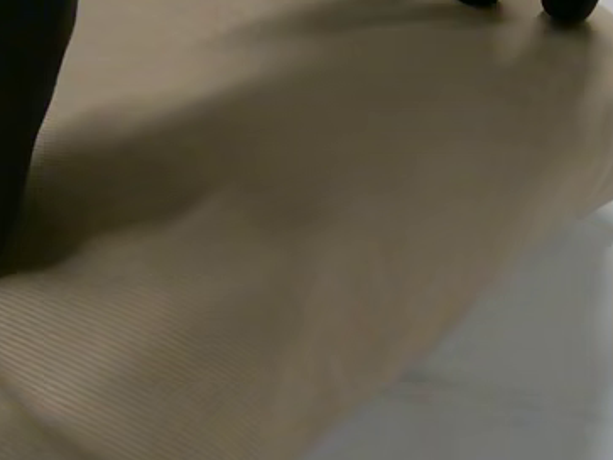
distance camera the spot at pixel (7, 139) ~7.9cm
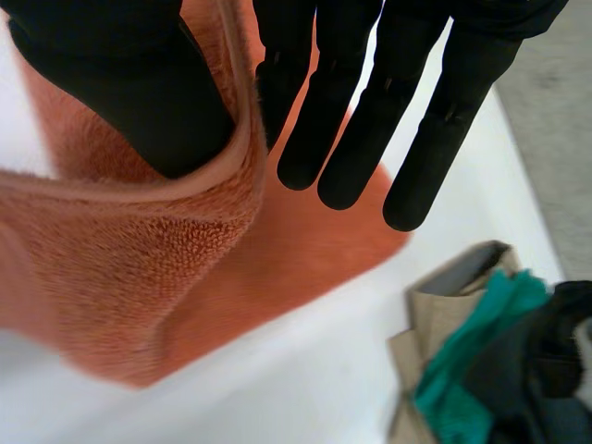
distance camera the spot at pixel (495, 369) ~25.7cm
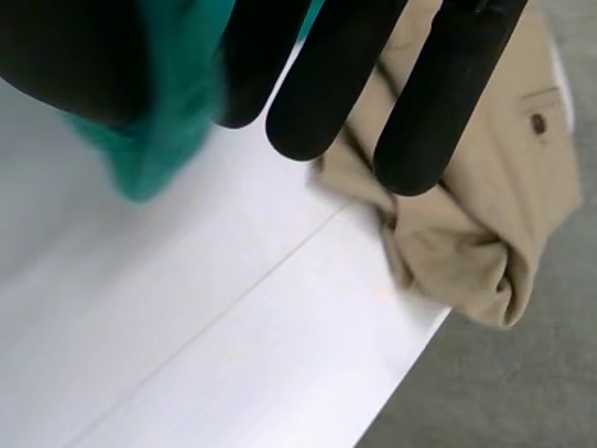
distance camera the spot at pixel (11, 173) ~23.4cm
